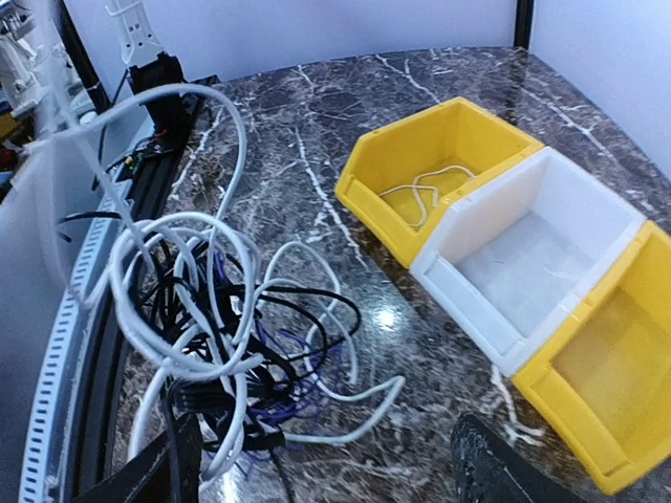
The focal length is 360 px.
The white bin at (516, 254) would fall on which page of a book spread, left or right, if the image is printed mirrored?
Options: left | right
=> left
If a printed copy of the photo were rotated by 180 degrees once, where would the yellow bin at (455, 131) be, right or left?
Options: left | right
=> left
If a grasp were aimed at the exact centre of this view, on which side of the yellow bin at (455, 131) would the gripper close, left or right?
Options: right | left
=> left
